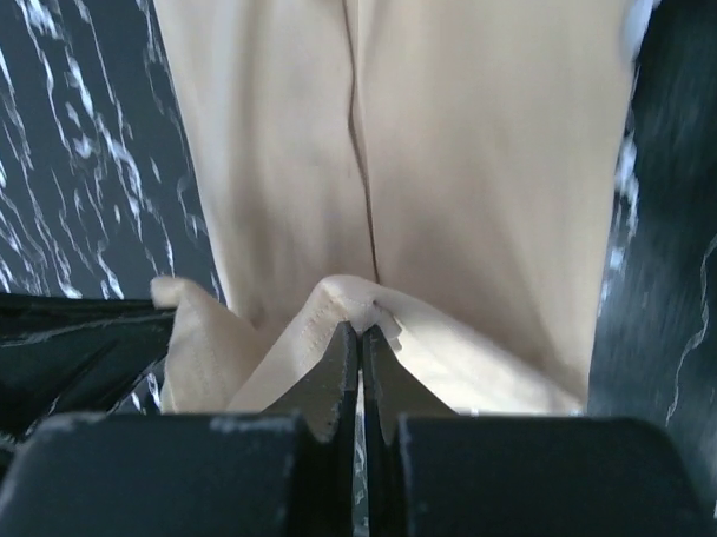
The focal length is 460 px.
Prompt: Could you estimate how far the spot at [33, 227] is from the camera in meters? Just the number.
Response: 0.380

Prompt: Could you estimate how far the spot at [155, 73] is from the camera in meters? Just the number.
Response: 0.262

Prompt: Could you estimate how far the spot at [123, 24] is from the camera in meters? Just the number.
Response: 0.256

Prompt: Could you estimate how far the spot at [356, 77] is from the camera in meters? Just the number.
Response: 0.211

Prompt: Could you estimate how far the spot at [530, 263] is from the camera in meters? Just the number.
Response: 0.214

Prompt: Could you estimate how far the spot at [323, 22] is from the camera in meters? Just the number.
Response: 0.205

